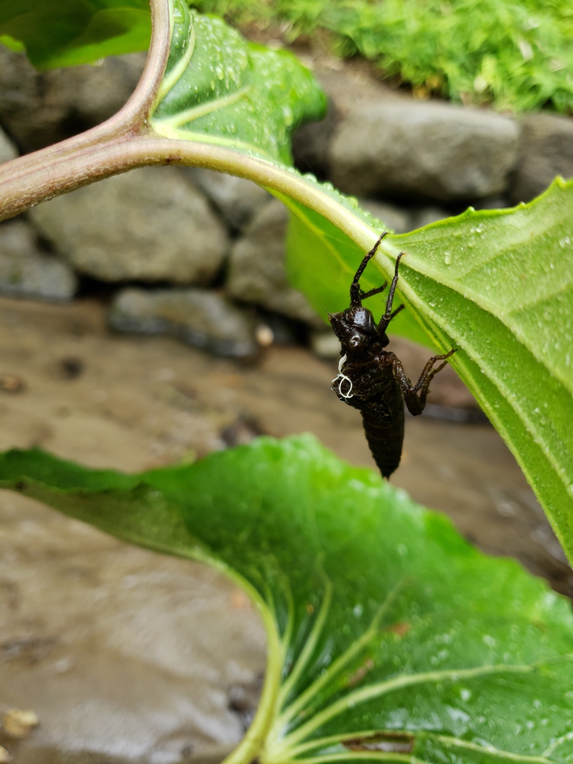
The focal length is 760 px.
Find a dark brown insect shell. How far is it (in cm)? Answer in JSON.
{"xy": [357, 329], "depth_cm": 12.8}
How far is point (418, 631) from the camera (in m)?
0.137
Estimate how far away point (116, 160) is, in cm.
8.9
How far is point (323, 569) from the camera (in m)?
0.143
